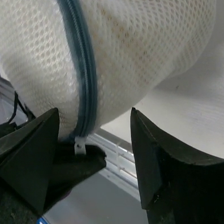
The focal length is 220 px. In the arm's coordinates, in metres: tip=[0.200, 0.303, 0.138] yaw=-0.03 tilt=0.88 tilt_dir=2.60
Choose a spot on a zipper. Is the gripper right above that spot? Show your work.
Zipper: at (81, 66)
Where the gripper would land: (188, 65)
Offset right in the picture ~ 0.006 m (measured parallel to the ground, though from here the point appears left of the landing spot)
Offset up in the picture ~ 0.041 m
Picture right, in the arm's axes = (cos(yaw), sin(yaw)) = (cos(-0.03), sin(-0.03)) = (1.000, -0.030)
Picture up, in the arm's axes = (-sin(yaw), cos(yaw)) = (0.030, 1.000)
Move = offset right * picture right + offset up * picture up = 0.006 * (1.000, -0.030) + 0.041 * (0.030, 1.000) = (0.007, 0.041) m
Goal = tip + move = (0.200, 0.303) + (0.007, 0.041) = (0.207, 0.344) m
Length of the move = sqrt(0.007**2 + 0.041**2) = 0.042 m
Lined up (within 0.02 m)? 0.042 >= 0.02, so no
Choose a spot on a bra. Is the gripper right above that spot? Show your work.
Bra: at (142, 3)
Where the gripper would land: (188, 65)
Offset right in the picture ~ 0.009 m (measured parallel to the ground, though from here the point appears left of the landing spot)
Offset up in the picture ~ 0.068 m
Picture right, in the arm's axes = (cos(yaw), sin(yaw)) = (cos(-0.03), sin(-0.03)) = (1.000, -0.030)
Picture up, in the arm's axes = (-sin(yaw), cos(yaw)) = (0.030, 1.000)
Move = offset right * picture right + offset up * picture up = 0.009 * (1.000, -0.030) + 0.068 * (0.030, 1.000) = (0.011, 0.068) m
Goal = tip + move = (0.200, 0.303) + (0.011, 0.068) = (0.211, 0.371) m
Length of the move = sqrt(0.011**2 + 0.068**2) = 0.069 m
Lined up (within 0.02 m)? 0.069 >= 0.02, so no
